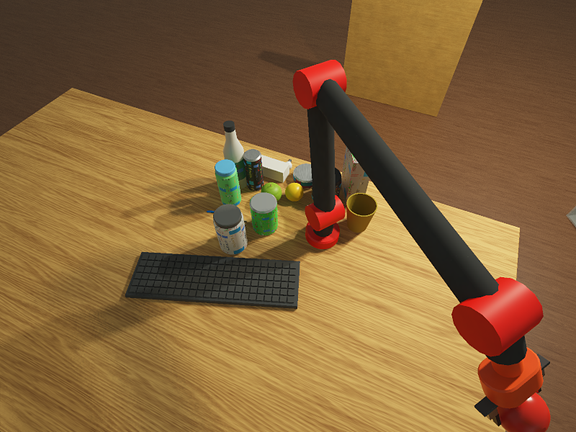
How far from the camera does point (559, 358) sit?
141.9 cm

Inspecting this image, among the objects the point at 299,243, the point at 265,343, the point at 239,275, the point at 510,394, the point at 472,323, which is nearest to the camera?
the point at 472,323

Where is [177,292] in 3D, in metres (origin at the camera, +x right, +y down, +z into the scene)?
(-0.277, 0.192, 0.876)

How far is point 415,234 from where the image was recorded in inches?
20.39

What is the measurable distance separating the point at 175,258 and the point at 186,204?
205 mm

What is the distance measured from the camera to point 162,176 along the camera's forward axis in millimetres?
1148

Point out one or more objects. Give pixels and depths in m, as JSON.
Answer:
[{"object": "bottle", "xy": [234, 152], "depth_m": 0.994}, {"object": "ball", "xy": [294, 191], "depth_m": 1.036}, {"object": "can", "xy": [253, 169], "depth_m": 1.026}, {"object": "keyboard", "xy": [216, 280], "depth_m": 0.896}]

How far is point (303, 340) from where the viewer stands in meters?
0.818

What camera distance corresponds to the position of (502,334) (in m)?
0.418

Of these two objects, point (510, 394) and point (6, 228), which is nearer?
point (510, 394)

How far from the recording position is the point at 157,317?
0.855 meters

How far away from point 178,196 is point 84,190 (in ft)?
0.997

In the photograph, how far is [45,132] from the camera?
128.7 cm

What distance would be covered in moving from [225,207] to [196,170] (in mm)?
334

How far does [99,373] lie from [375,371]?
0.614m

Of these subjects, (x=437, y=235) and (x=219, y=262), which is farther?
(x=219, y=262)

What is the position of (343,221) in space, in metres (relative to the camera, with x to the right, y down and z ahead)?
(0.165, 0.016, 1.031)

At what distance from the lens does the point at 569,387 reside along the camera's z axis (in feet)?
4.441
